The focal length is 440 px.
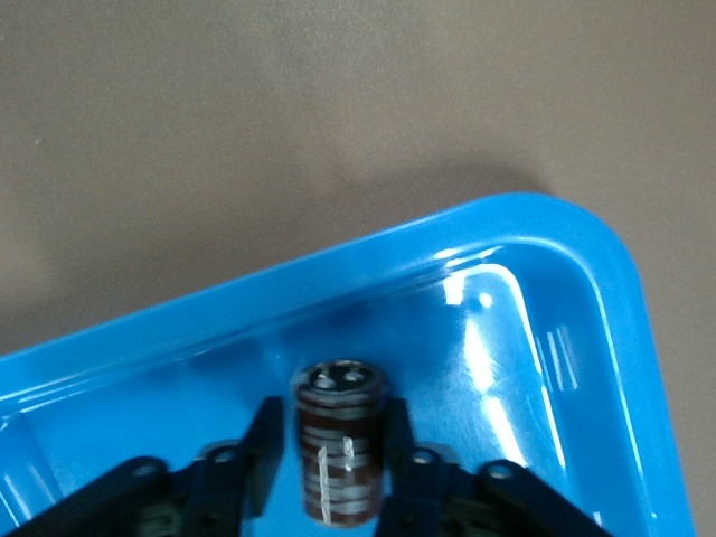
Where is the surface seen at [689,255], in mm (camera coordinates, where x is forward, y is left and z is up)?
(146, -112, 6)

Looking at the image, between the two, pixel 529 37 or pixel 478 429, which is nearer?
pixel 529 37

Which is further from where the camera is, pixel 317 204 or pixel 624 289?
pixel 317 204

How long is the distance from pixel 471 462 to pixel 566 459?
1.38 inches

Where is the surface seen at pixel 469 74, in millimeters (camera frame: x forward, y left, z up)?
(137, -34, 63)

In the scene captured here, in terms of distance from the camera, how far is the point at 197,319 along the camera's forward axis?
11.9cm

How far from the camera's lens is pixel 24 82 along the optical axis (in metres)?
0.141

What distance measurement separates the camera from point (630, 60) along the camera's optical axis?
0.134 metres

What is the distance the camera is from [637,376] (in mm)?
121

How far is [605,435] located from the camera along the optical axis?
0.138m

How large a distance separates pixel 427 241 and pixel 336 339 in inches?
2.23

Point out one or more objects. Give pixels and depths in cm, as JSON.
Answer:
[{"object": "dark banded capacitor", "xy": [339, 448], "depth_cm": 13.5}]

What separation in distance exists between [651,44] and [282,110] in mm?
117

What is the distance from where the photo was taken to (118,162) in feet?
0.476

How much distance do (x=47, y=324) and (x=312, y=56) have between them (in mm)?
134

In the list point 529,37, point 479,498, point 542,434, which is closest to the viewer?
point 479,498

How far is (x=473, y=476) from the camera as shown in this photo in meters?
0.116

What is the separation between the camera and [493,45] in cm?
13.5
